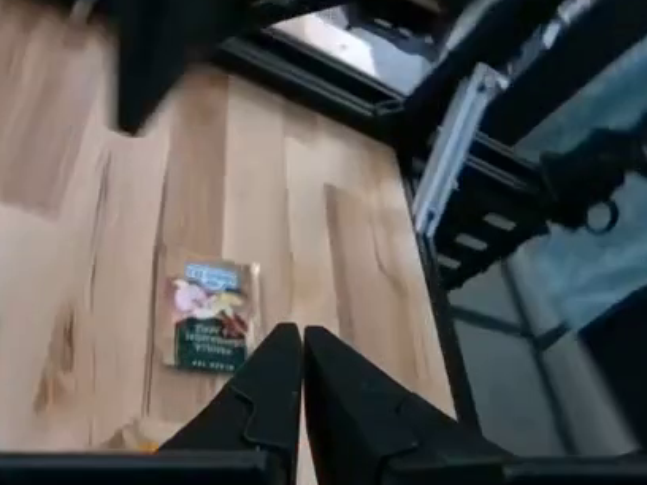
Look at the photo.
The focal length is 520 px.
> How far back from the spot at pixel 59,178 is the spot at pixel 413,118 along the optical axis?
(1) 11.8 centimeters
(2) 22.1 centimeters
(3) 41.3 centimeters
(2) 22.1 centimeters
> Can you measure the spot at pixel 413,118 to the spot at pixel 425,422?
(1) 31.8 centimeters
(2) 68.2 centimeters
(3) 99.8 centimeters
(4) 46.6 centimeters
(4) 46.6 centimeters
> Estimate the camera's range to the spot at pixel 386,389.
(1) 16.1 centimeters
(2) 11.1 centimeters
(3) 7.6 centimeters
(3) 7.6 centimeters
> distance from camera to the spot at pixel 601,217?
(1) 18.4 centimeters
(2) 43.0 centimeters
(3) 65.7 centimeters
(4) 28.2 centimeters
(3) 65.7 centimeters
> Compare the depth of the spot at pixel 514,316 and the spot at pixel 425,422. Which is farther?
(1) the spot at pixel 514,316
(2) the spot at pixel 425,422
(1) the spot at pixel 514,316
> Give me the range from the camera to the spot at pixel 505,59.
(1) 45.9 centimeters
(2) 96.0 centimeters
(1) 45.9 centimeters
